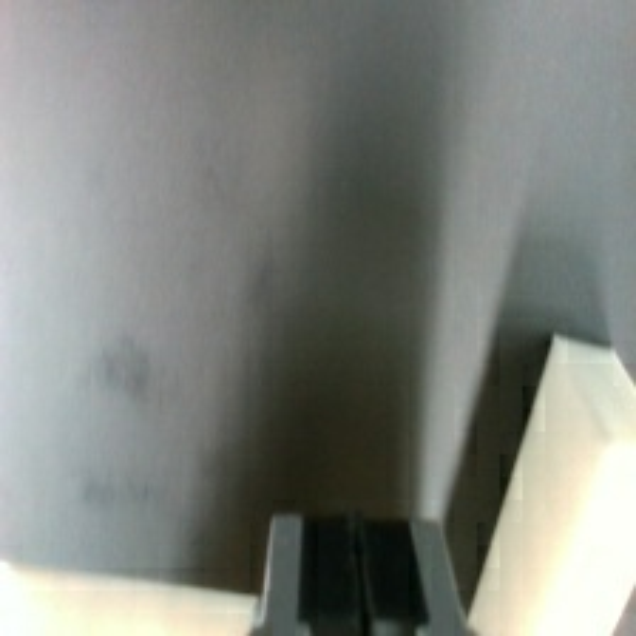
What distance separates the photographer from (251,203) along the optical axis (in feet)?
0.394

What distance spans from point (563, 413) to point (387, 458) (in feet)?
0.173

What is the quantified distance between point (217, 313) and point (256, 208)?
2.2 centimetres

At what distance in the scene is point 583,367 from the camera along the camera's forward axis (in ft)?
0.426

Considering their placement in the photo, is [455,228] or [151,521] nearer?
[455,228]

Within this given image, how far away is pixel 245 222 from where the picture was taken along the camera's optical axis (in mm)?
122

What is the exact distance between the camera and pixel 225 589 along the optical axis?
16.4cm

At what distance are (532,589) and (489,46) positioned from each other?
0.300ft

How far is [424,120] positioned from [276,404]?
0.065 meters

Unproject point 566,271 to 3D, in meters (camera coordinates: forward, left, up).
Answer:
(0.131, -0.071, 0.007)

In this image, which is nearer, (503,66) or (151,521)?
(503,66)

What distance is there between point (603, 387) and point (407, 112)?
7.0 cm

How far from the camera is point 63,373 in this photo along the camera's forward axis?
13.3cm

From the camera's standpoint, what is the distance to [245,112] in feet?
0.370

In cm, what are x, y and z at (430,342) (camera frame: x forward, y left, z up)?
(13.6, -3.3, -0.5)

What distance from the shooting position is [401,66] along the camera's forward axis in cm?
11.1

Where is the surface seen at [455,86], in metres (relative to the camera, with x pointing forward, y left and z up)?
(0.113, -0.034, 0.032)

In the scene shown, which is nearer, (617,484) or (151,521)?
(617,484)

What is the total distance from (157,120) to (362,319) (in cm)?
6.3

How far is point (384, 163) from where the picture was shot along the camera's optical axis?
4.67 inches

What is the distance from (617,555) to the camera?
12.3cm
